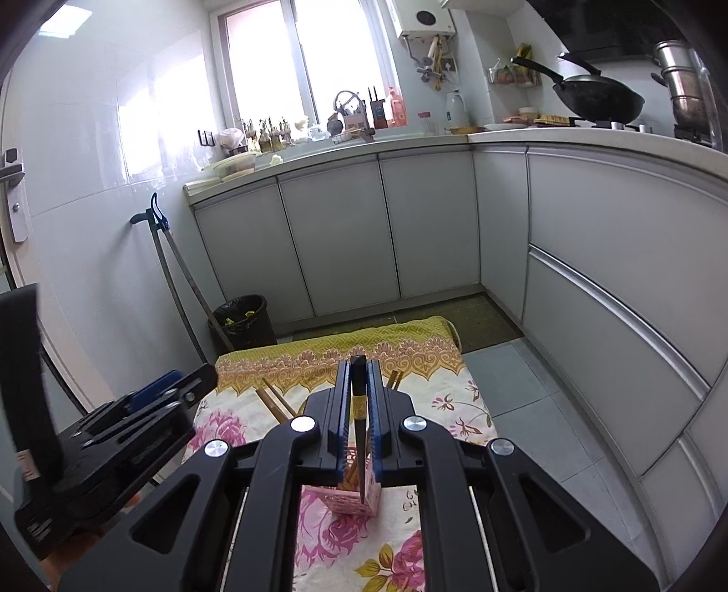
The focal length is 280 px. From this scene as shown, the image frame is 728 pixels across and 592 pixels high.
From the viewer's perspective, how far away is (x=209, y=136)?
116.0 cm

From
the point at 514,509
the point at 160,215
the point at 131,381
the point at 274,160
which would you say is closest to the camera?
the point at 514,509

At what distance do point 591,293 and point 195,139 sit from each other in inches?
66.12

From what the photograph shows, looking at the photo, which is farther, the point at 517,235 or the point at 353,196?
the point at 353,196

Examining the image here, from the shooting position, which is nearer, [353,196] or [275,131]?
[353,196]

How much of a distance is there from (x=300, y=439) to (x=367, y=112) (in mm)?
1701

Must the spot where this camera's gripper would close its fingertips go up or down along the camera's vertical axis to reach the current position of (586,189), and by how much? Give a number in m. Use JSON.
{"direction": "up", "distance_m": 0.300}

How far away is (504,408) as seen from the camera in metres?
0.75

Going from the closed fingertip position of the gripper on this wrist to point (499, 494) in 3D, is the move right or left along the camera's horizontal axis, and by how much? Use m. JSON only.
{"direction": "right", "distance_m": 0.034}

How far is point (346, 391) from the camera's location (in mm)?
99

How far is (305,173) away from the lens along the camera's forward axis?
39.19 inches

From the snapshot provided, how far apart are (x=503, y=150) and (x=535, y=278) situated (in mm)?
447

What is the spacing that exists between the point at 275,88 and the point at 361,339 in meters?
1.66

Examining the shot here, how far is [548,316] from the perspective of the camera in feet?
2.48

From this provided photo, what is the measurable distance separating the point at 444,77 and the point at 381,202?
3.369 ft

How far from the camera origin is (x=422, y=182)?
1.04 metres

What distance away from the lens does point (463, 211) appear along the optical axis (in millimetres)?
1105

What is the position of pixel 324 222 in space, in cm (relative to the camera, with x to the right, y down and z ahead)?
(-13.8, -31.6, 109.5)

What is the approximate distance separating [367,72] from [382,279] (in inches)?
52.02

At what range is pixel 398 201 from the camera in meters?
1.07

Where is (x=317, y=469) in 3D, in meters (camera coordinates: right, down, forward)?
(-0.011, 0.044, 0.064)

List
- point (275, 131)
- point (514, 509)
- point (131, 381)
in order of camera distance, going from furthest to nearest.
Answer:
1. point (275, 131)
2. point (131, 381)
3. point (514, 509)

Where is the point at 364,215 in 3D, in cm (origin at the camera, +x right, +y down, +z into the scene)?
(2.1, -34.5, 109.2)

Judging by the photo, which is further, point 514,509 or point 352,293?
point 352,293

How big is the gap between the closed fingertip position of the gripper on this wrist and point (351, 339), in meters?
0.56

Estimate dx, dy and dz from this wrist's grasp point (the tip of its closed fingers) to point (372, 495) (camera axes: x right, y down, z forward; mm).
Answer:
(17, 217, 174)

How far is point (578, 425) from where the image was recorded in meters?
0.59
